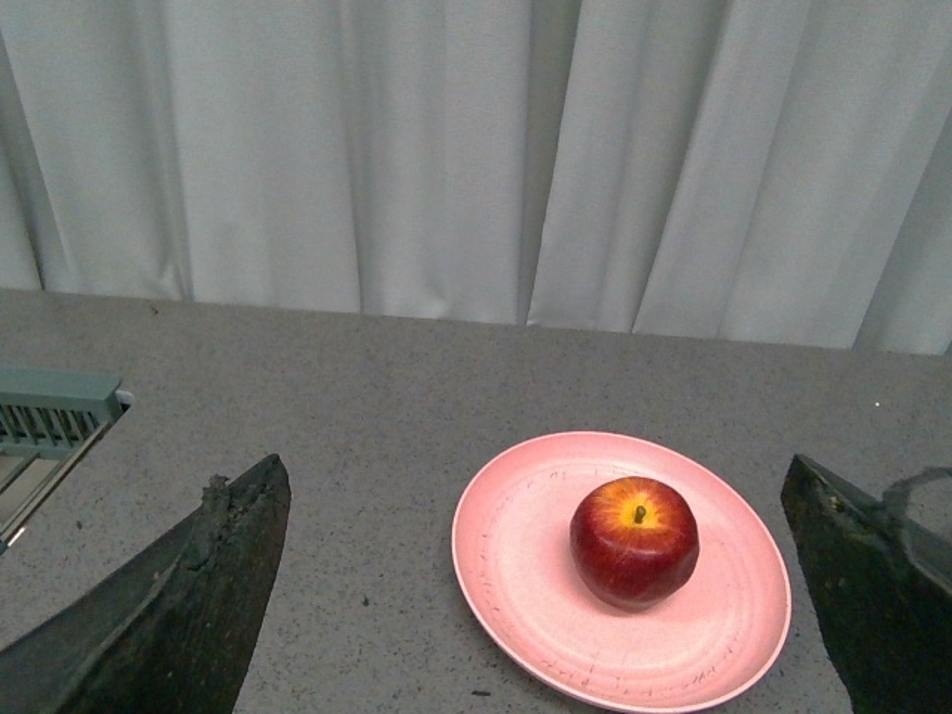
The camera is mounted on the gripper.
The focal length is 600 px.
**Which is nearer to the fingertips of the gripper, the plate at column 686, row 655 or the apple?**
the apple

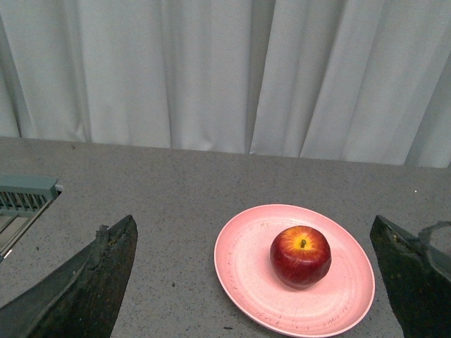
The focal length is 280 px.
**Which is nearer to the fingertips of the gripper, the plate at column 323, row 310 or the apple?**
the apple

